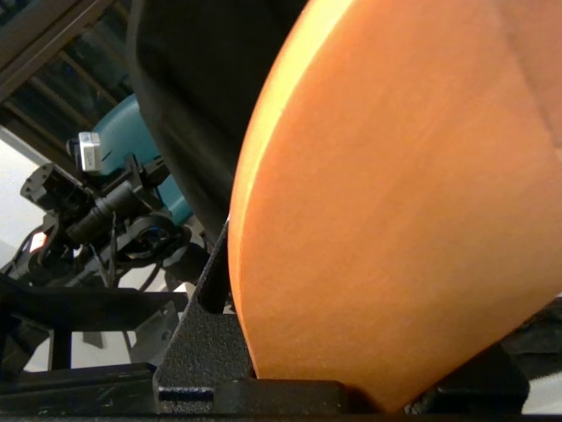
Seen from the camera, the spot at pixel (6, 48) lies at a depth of 123.5 centimetres.
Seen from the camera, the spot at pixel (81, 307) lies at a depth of 30.9 centimetres.
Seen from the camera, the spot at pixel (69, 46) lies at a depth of 129.5 centimetres.
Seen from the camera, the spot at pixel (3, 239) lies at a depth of 139.6 centimetres.
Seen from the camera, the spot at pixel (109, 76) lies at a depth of 139.1 centimetres.
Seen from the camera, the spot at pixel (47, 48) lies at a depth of 125.5 centimetres.
